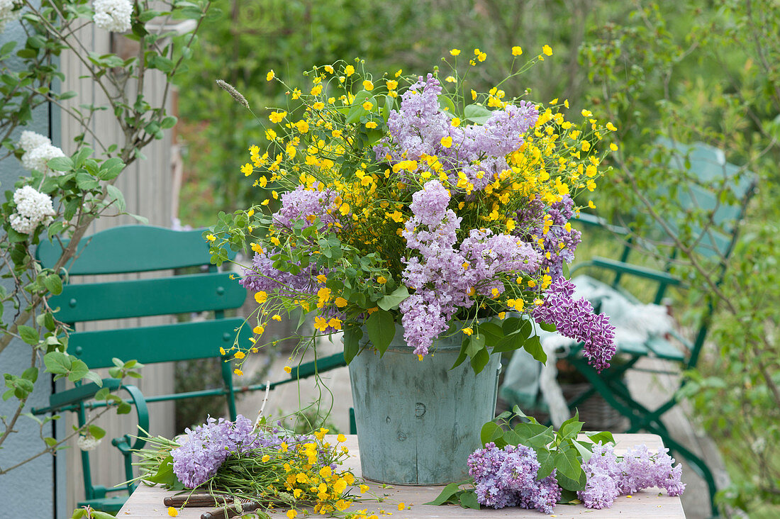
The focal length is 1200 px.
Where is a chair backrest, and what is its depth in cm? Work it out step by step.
Pixel: (145, 296)
Edge pixels: (44, 266), (242, 319)
Apparent size = √((242 - 44)² + (319 - 266)²) = 205 px
Physical size ≈ 45.7 cm
Distance = focal length × physical size / apparent size = 1200 × 45.7 / 205 = 267.5 cm
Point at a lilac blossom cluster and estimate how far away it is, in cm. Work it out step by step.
Pixel: (450, 266)
Edge pixels: (414, 352), (459, 219)
Apparent size = √((459 - 414)² + (352 - 219)²) = 140 px
Physical size ≈ 21.2 cm
Distance = focal length × physical size / apparent size = 1200 × 21.2 / 140 = 181.7 cm
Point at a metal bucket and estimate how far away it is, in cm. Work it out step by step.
Pixel: (420, 411)
Edge pixels: (373, 480), (460, 336)
Apparent size = √((460 - 373)² + (480 - 336)²) = 168 px
Physical size ≈ 27.9 cm
Distance = focal length × physical size / apparent size = 1200 × 27.9 / 168 = 199.3 cm
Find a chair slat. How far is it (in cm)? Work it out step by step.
Pixel: (127, 250)
Edge pixels: (38, 255), (233, 254)
Apparent size = √((233 - 38)² + (255 - 254)²) = 195 px
Physical size ≈ 43.5 cm
Distance = focal length × physical size / apparent size = 1200 × 43.5 / 195 = 267.7 cm
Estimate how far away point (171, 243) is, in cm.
269.3
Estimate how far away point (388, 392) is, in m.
1.981
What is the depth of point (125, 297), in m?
2.650
